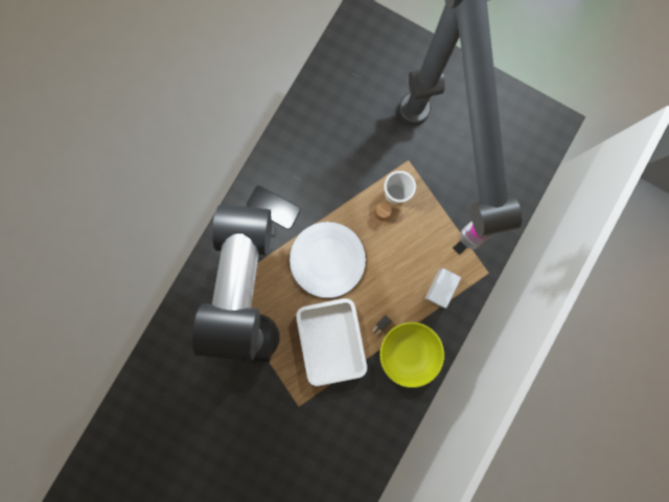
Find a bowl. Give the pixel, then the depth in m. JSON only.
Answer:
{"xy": [412, 355], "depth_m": 1.381}

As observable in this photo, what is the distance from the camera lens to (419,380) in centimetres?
134.6

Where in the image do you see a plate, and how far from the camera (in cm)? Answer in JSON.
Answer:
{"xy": [327, 259], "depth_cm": 140.1}

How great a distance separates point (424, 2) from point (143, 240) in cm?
170.7

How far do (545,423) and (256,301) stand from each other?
1512 millimetres

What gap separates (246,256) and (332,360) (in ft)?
1.644

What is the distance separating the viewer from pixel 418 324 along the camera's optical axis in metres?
1.343

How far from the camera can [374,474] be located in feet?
4.451

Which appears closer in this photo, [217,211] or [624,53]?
[217,211]

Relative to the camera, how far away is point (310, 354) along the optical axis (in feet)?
4.524

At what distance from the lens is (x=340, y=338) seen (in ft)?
4.539

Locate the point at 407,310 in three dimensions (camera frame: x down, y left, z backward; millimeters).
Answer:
(166, -205, -1395)

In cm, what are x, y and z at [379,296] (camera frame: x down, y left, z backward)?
(12.8, -12.8, -139.8)

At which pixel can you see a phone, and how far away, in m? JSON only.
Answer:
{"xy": [278, 206], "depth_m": 1.410}

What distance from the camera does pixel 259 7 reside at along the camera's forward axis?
2.325 metres

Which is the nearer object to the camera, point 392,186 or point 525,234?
point 392,186

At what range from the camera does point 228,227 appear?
102.5 cm

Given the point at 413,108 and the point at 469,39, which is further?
the point at 413,108

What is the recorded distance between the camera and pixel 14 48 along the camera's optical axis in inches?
90.36

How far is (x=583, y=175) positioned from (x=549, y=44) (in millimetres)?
1091

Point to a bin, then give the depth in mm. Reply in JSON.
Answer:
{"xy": [331, 342], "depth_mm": 1382}
